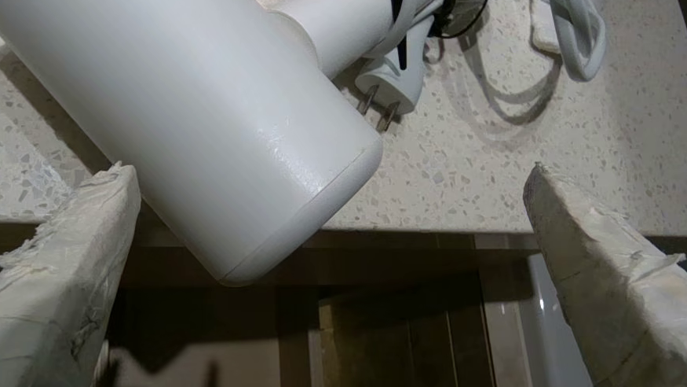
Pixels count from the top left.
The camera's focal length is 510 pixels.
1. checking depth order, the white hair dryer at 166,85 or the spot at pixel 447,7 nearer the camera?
The white hair dryer at 166,85.
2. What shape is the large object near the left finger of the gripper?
It is roughly a cylinder with a rounded edge at its end.
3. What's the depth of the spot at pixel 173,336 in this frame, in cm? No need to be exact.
Approximately 72 centimetres.
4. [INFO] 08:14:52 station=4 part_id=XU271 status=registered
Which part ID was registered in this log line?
XU271
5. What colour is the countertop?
It is a pale cream or off-white with small grey and beige speckles.
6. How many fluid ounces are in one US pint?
16 US fluid ounces
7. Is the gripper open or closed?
The gripper is open, with a wide gap between its two fingers.
